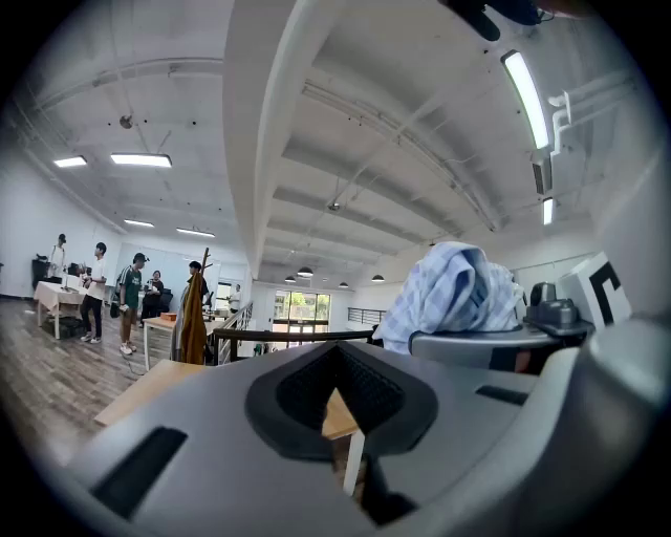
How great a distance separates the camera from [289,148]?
7.103ft

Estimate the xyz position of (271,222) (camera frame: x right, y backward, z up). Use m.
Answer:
(-2.027, -4.683, 1.360)

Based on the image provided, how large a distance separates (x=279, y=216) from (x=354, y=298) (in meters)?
4.716

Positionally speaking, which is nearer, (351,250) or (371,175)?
(371,175)

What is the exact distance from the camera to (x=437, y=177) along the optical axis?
252.8 cm

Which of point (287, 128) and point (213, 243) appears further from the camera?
point (213, 243)

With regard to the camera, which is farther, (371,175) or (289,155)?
(371,175)

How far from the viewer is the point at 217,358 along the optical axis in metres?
0.994

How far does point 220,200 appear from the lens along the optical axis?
3.576 metres

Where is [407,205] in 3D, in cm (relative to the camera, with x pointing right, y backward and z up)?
(163.4, -328.6, 138.9)

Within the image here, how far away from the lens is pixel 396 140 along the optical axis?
65.56 inches

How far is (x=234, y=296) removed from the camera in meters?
4.902

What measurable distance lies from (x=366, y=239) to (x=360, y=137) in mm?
3998

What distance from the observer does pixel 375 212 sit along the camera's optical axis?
414.1 centimetres

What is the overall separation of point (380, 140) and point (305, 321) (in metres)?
6.319

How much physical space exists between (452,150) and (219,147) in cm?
375.4

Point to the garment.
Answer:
(450,294)

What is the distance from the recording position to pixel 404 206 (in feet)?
10.662
